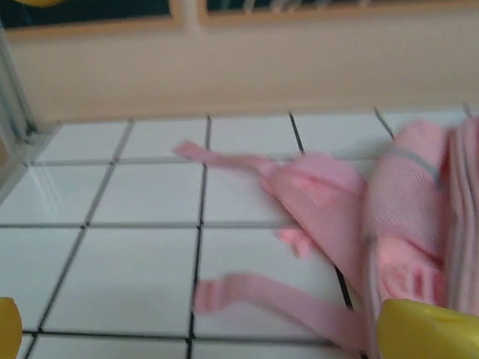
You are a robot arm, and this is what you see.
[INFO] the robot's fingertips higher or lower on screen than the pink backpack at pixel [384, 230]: Lower
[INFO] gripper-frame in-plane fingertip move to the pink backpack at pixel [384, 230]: Right 0.117 m, down 0.050 m
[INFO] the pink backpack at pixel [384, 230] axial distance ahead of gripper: 0.117 m
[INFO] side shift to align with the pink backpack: Right 0.117 m
